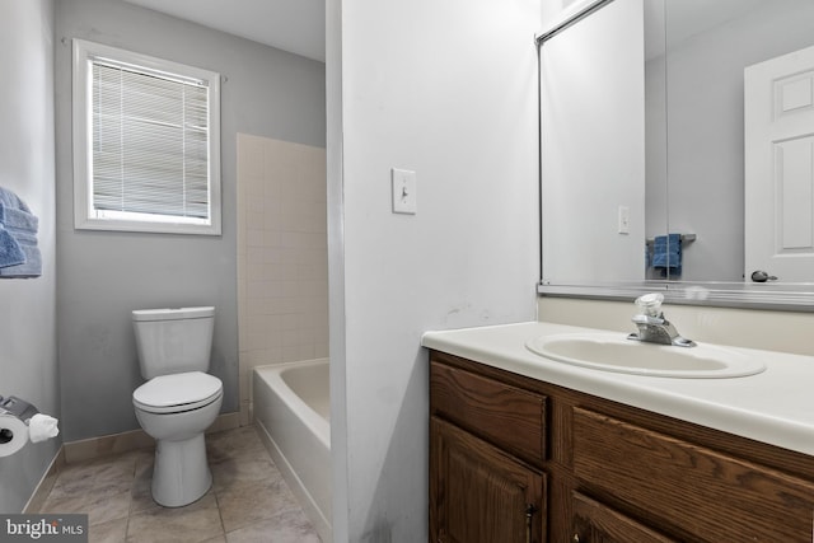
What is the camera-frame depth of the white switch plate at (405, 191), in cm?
106.2
